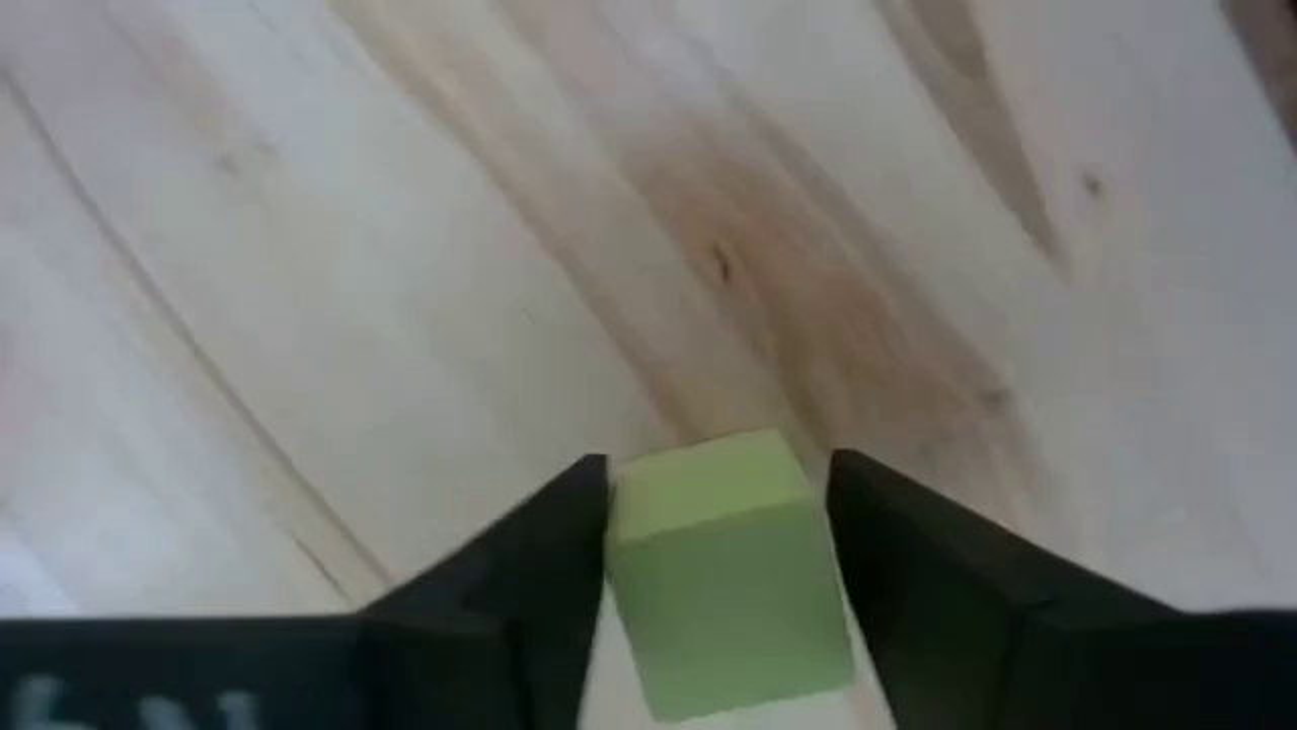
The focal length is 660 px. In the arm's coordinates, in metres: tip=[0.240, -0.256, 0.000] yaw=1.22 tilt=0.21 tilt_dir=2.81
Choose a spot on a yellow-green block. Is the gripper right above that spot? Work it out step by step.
Yellow-green block: at (724, 572)
Going straight down, the gripper lands at: (722, 481)
Offset right in the image ≈ -0.002 m
Offset up in the image ≈ -0.004 m
Image right, in the arm's axes = (cos(yaw), sin(yaw)) = (cos(1.22), sin(1.22)) = (0.344, 0.939)
Image up, in the arm's axes = (-sin(yaw), cos(yaw)) = (-0.939, 0.344)
Move = offset right * image right + offset up * image up = -0.002 * (0.344, 0.939) + (-0.004) * (-0.939, 0.344) = (0.003, -0.003) m
Target = tip + move = (0.240, -0.256) + (0.003, -0.003) = (0.243, -0.259) m
Distance to move = sqrt(0.003^2 + (-0.003)^2) = 0.004 m
Lined up (within 0.02 m)? 0.004 < 0.02, so yes
